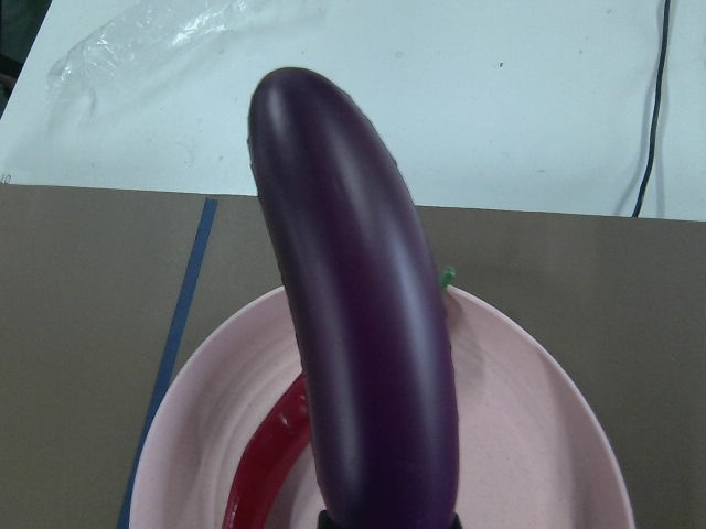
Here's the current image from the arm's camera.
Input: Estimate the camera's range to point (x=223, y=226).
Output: About 33.6cm.
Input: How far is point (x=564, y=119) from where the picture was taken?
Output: Its depth is about 39.2cm.
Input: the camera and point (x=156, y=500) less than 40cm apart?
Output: Yes.
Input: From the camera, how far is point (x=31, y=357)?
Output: It's about 35.0cm away.
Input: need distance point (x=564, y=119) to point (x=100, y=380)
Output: ~37.8cm
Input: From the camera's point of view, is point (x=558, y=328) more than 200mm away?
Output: Yes.
